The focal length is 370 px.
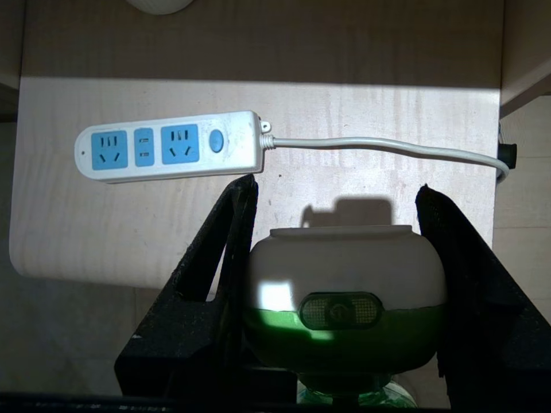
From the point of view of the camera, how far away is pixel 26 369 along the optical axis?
1.377 meters

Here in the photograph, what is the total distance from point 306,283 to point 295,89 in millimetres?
302

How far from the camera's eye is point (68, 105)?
0.387 m

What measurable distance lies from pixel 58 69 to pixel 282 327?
41.3cm

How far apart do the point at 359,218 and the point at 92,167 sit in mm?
250

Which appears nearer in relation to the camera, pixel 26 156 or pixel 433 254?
pixel 433 254

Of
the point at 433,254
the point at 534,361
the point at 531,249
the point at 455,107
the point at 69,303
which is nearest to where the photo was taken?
the point at 534,361

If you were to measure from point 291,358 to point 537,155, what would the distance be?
1.176 meters

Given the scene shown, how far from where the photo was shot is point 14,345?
138.0 cm

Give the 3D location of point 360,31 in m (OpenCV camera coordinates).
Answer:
(0.080, -0.164, 0.341)

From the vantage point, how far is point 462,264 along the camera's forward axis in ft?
0.266

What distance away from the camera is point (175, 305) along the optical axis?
0.077 metres

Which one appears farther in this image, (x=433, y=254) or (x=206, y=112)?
(x=206, y=112)

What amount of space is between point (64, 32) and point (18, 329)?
1.347 metres

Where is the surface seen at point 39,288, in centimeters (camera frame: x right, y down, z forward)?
(-80.6, 28.1, 133.5)

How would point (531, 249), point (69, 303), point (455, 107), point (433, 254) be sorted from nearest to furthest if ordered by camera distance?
point (433, 254)
point (455, 107)
point (531, 249)
point (69, 303)

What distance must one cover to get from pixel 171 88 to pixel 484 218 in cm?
32.3

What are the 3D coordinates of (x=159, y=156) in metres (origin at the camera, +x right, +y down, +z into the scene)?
(-0.103, -0.045, 0.344)

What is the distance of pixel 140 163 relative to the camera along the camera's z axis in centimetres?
34.7

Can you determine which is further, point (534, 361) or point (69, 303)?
point (69, 303)

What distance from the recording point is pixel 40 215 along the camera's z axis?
39.4 cm

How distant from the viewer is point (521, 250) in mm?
1013

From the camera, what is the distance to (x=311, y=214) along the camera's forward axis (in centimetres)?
35.3
